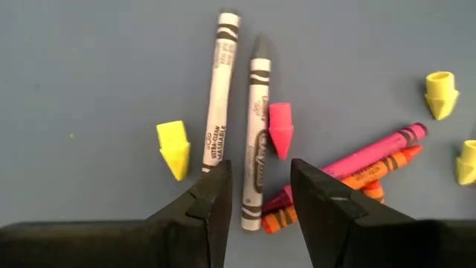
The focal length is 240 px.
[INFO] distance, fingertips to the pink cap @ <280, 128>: 2 centimetres
